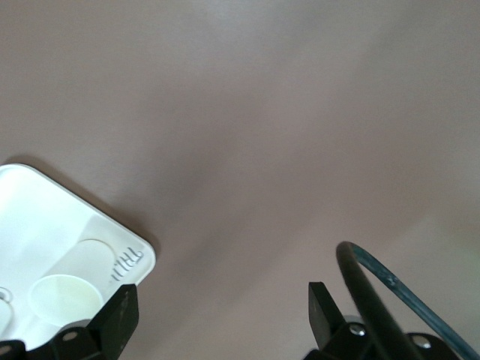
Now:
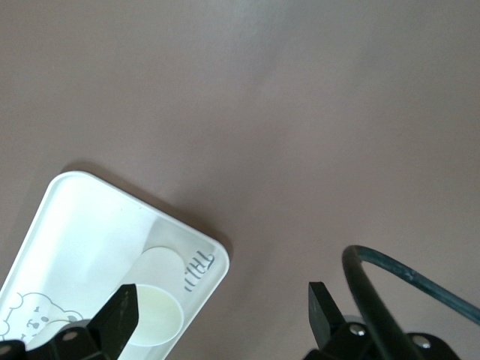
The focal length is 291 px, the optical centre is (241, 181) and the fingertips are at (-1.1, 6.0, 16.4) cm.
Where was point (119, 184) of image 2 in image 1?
[61, 180]
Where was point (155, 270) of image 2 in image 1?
[87, 259]
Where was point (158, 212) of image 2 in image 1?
[95, 210]
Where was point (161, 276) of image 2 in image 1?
[91, 265]
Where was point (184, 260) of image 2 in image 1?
[114, 253]
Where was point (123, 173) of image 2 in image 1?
[66, 172]
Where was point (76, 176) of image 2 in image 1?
[18, 169]
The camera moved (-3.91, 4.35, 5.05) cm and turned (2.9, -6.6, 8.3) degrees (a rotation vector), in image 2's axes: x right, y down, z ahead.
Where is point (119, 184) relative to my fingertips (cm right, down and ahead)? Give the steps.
Match in image 1: (61, 180)
Lens distortion: small
Without the rotation = (61, 180) rotated by (-2.9, 6.6, -8.3) degrees = (106, 217)
Shift in y = 217 - 184 = 33 px
Pixels from centre = 217 - 181 = 36 px
Depth = (focal length * move down - pixels from centre * move ahead) / shift = (291 * 4.35 - 36 * 5.05) / 33 = (1265.85 - 181.8) / 33 = 1084.05 / 33 = 32.9 cm
Right of the camera = (x - centre x) * depth / focal length = (119 - 241) * 32.9 / 291 = -13.8 cm
Down from the camera = (y - centre y) * depth / focal length = (184 - 181) * 32.9 / 291 = 0.3 cm
From the fingertips = (right, down, depth) - fingertips = (-13.8, 0.3, 32.9) - (-1.1, 6.0, 16.4) = (-12.7, -5.7, 16.5) cm
Is that point where the fingertips would close? no
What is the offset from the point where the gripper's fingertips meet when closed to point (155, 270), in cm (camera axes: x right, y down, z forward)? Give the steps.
Match in image 1: (87, 259)
Lens distortion: small, but there's too little parallax to triangulate reliably
Depth ≈ 29.5 cm
Right of the camera = (x - centre x) * depth / focal length = (155 - 241) * 29.5 / 291 = -8.7 cm
Down from the camera = (y - centre y) * depth / focal length = (270 - 181) * 29.5 / 291 = 9.0 cm
From the fingertips = (right, down, depth) - fingertips = (-8.7, 9.0, 29.5) - (-1.1, 6.0, 16.4) = (-7.6, 3.0, 13.1) cm
Is that point where the fingertips would close? no
